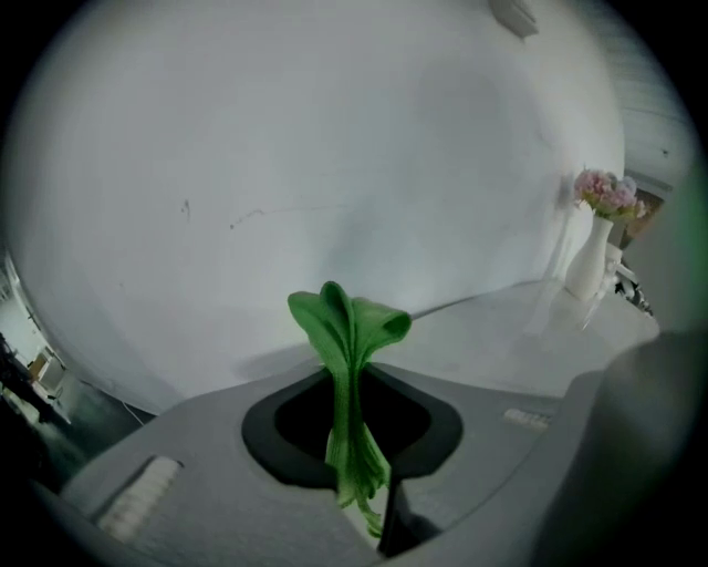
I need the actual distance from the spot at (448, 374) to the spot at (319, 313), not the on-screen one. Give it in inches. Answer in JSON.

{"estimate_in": 7.1}

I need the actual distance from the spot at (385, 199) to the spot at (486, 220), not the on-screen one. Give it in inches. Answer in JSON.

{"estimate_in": 6.8}

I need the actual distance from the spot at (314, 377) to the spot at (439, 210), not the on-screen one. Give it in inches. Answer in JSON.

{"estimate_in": 8.9}

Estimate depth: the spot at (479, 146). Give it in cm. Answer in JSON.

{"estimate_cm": 15.2}

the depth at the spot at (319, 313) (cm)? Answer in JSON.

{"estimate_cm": 11.1}

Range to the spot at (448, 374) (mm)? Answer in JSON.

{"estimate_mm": 172}

